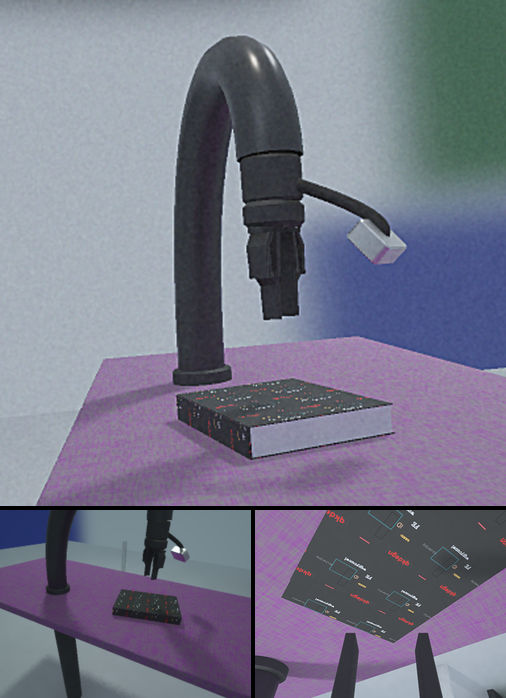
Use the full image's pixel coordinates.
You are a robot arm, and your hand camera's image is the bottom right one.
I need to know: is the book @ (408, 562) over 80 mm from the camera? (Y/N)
Y

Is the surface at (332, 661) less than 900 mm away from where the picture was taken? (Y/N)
Y

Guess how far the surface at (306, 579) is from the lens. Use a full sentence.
The distance between the lens and the surface at (306, 579) is 193 mm.

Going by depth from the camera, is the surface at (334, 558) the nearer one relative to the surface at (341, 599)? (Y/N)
Y

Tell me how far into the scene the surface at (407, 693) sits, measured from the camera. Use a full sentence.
From the viewpoint of this photo, the surface at (407, 693) is 2632 mm away.

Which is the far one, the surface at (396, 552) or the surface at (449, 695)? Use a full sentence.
Checking the surface at (396, 552) against the surface at (449, 695), the farther from the camera turns out to be the surface at (449, 695).

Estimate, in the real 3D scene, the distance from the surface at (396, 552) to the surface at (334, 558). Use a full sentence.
The distance separating the surface at (396, 552) and the surface at (334, 558) is roughly 53 mm.

